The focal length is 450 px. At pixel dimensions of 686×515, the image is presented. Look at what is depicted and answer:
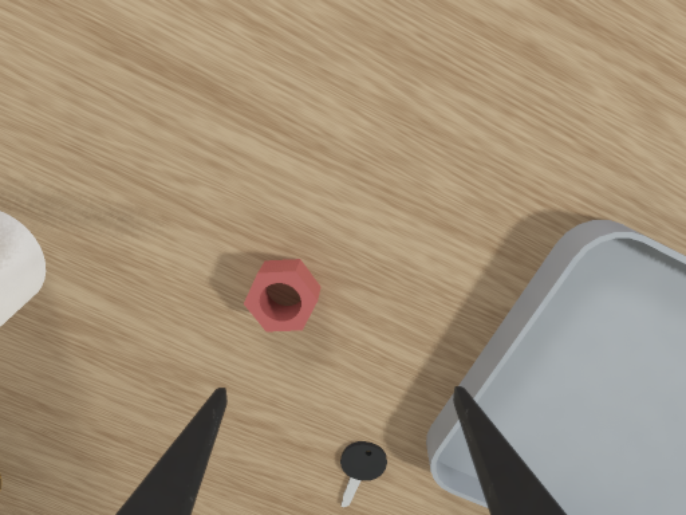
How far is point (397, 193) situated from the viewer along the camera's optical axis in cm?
21.5

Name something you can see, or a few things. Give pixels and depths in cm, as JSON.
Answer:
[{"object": "key", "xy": [361, 466], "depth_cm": 27.1}, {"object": "nut", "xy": [276, 311], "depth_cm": 23.1}, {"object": "tray", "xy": [586, 378], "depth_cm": 24.2}]

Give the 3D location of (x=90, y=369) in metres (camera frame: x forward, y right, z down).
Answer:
(0.259, -0.147, 0.065)

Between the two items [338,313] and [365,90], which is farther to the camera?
[338,313]

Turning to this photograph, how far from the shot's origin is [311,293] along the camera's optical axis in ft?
0.71

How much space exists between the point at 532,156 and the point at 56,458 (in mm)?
330

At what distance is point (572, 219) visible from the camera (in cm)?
21.5

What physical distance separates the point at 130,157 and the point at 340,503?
240 millimetres

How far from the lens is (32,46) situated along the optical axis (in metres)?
0.20

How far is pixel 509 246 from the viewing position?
0.22 m

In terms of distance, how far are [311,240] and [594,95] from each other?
0.471ft

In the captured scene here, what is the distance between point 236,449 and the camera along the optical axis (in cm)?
27.5

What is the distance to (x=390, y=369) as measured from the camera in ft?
0.82

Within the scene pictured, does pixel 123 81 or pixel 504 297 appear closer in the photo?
pixel 123 81

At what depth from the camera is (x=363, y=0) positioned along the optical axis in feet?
0.61

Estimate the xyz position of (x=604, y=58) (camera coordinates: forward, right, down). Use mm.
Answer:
(190, 112, -85)

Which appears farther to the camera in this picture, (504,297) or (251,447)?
(251,447)

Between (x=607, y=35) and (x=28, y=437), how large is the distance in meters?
0.38
